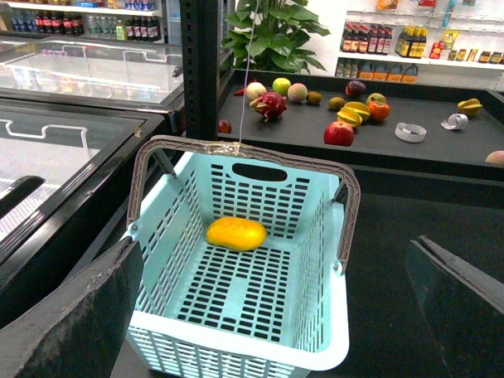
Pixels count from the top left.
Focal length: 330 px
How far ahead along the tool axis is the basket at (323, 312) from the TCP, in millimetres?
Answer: About 170 mm
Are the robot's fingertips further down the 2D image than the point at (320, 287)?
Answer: No
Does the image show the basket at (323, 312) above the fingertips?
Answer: No
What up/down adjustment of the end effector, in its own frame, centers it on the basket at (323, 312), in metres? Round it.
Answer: Down by 0.24 m
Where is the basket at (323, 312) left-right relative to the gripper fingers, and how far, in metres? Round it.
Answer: Right by 0.08 m
